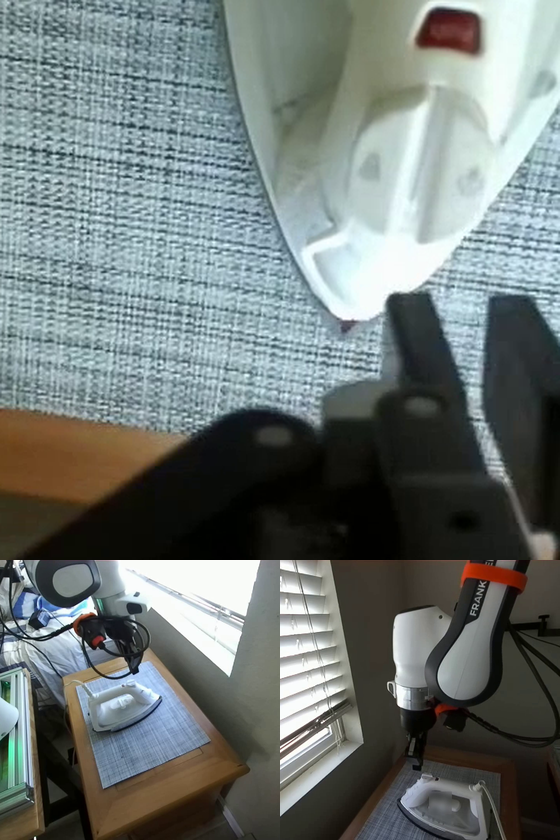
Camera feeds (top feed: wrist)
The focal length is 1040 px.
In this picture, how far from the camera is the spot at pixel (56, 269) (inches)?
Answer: 13.6
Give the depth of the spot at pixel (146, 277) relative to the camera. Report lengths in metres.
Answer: 0.345
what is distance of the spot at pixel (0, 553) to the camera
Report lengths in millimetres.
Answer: 410
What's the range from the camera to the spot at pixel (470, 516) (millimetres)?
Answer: 99
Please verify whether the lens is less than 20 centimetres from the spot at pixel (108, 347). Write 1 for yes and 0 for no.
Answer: 0
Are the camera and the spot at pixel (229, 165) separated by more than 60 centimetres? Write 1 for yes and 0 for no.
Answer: 0
